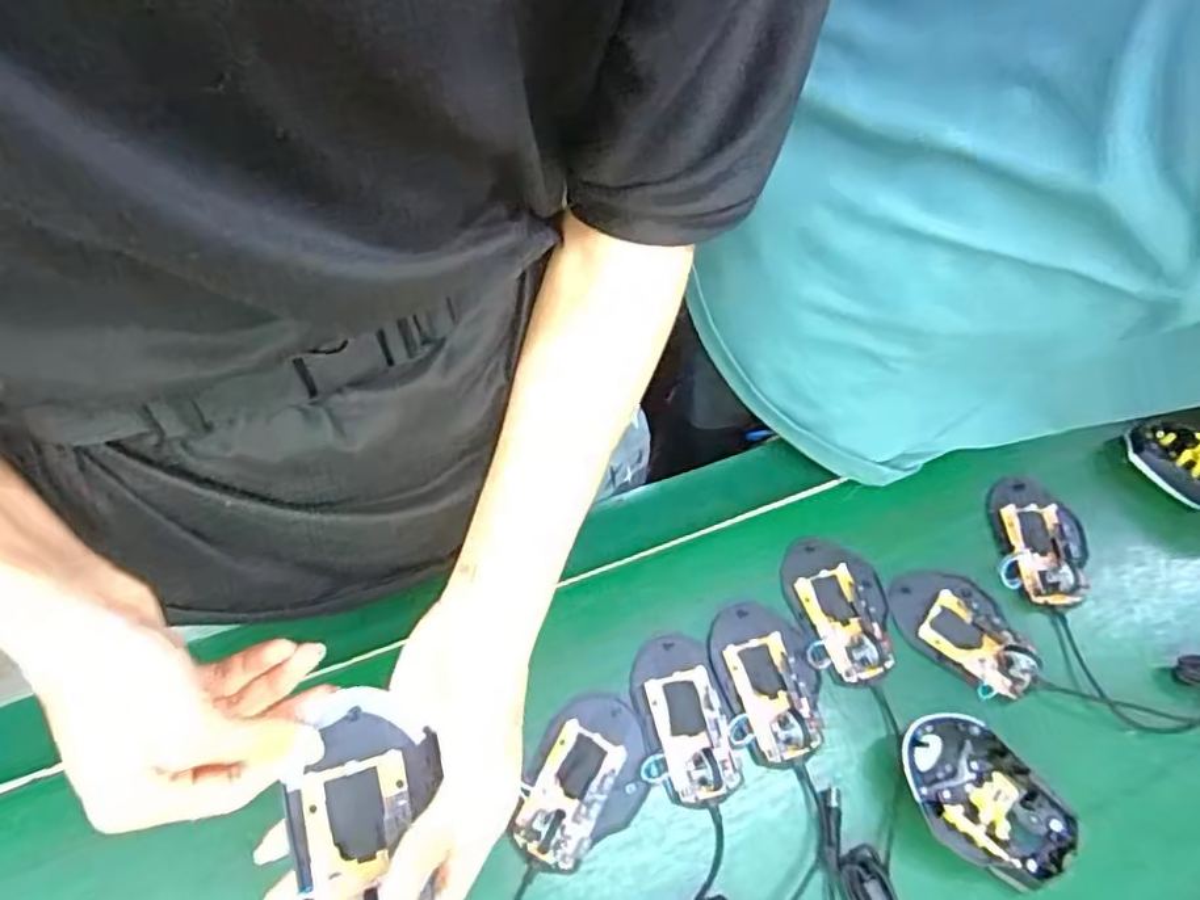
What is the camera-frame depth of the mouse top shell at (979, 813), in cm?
48.4
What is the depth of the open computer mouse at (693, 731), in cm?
50.7
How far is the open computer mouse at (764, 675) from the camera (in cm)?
53.0
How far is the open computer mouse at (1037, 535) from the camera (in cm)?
60.9
